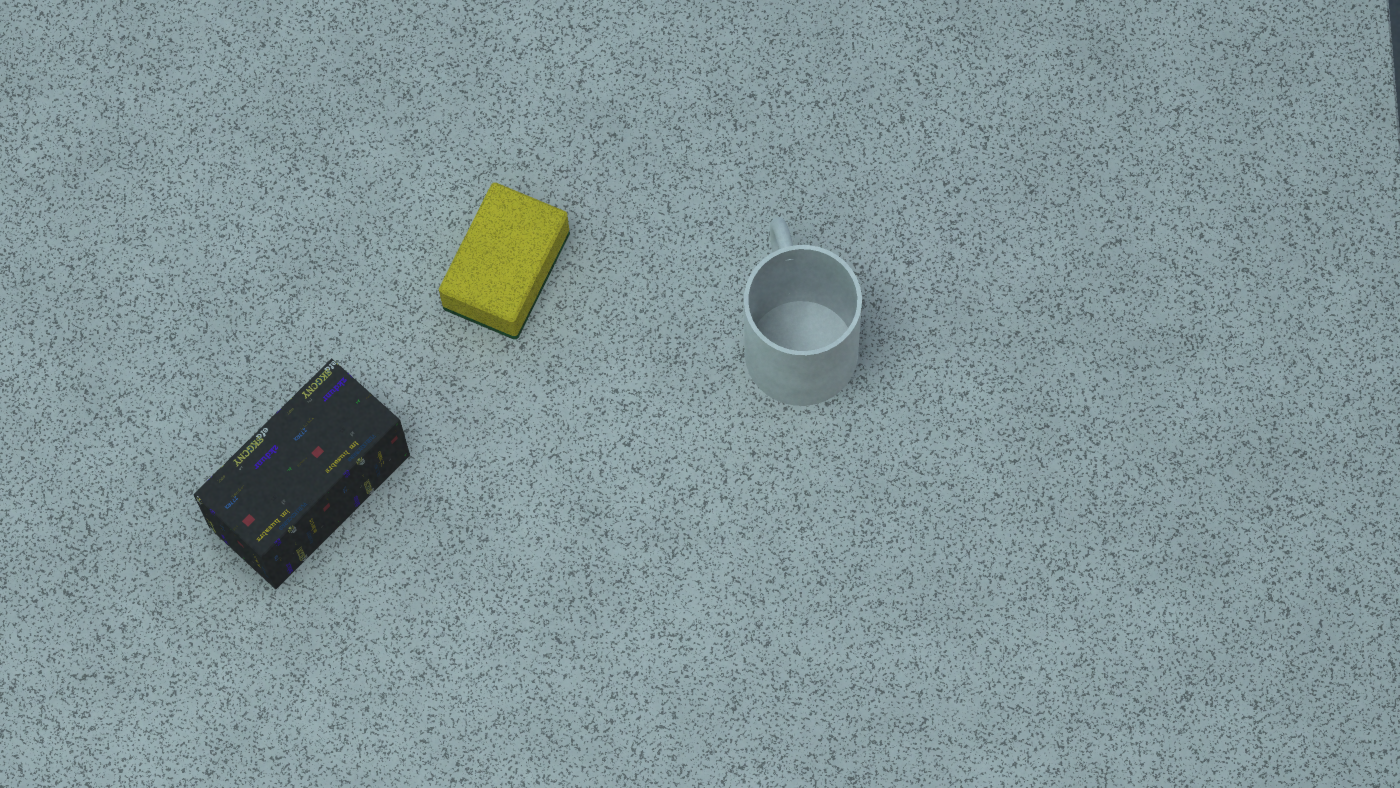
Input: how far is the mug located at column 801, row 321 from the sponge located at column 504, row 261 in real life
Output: 0.21 metres
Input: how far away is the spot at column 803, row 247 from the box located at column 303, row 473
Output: 0.36 metres
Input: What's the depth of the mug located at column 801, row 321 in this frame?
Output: 2.52 metres
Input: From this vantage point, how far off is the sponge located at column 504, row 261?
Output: 2.51 metres
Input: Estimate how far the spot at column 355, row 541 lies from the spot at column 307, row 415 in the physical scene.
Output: 0.10 metres
